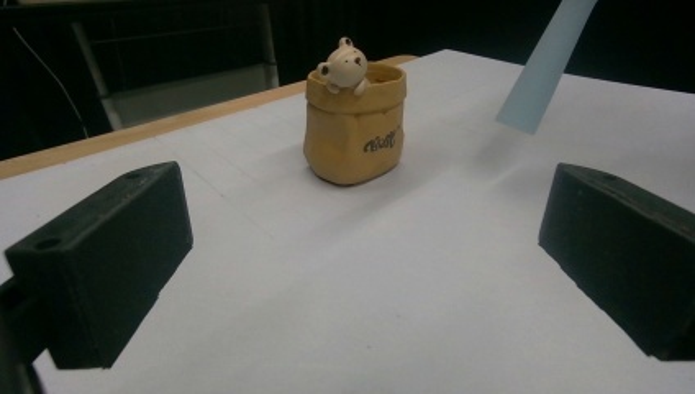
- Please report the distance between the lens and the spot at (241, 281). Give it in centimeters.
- I'd say 20.3cm.
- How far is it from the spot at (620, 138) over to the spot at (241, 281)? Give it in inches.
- Roughly 14.8in.
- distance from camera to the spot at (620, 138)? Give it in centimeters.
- It's roughly 35.0cm from the lens.
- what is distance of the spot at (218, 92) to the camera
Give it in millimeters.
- It's roughly 1732mm from the lens.
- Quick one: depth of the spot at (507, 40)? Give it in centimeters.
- I'd estimate 66.9cm.
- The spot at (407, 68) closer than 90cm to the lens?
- yes
